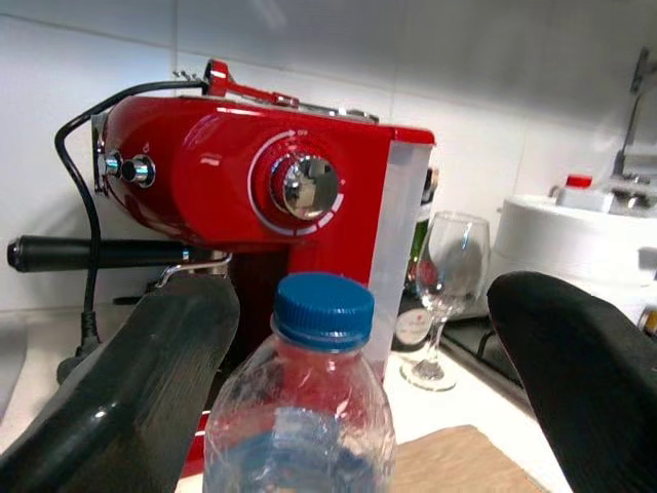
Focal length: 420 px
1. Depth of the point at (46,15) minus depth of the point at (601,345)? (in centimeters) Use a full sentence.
How much farther the point at (46,15) is than the point at (601,345) from the camera: 27.9 centimeters.
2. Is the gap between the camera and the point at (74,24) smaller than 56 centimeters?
yep
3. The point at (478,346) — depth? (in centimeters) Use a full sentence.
The point at (478,346) is at a depth of 54.4 centimeters.
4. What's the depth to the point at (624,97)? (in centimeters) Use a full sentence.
From the lens, the point at (624,97) is about 77.3 centimeters away.
